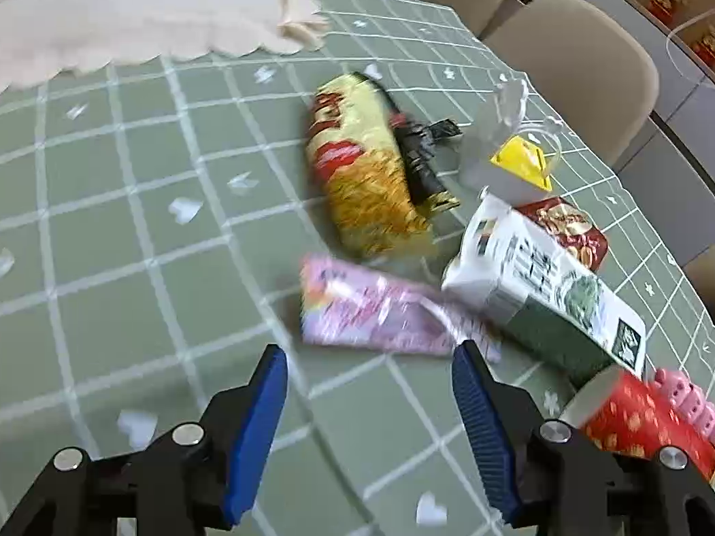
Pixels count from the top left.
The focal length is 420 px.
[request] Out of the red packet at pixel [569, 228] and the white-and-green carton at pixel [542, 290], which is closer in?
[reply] the white-and-green carton
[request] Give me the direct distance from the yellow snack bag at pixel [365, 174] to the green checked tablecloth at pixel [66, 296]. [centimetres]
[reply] around 15.7 cm
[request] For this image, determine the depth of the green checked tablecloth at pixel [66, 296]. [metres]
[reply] around 0.144 m
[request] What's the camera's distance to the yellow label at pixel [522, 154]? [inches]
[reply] around 11.4 in
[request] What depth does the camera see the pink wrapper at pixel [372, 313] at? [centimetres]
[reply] around 18.6 cm
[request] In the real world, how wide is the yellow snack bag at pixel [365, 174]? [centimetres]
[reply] around 4.8 cm
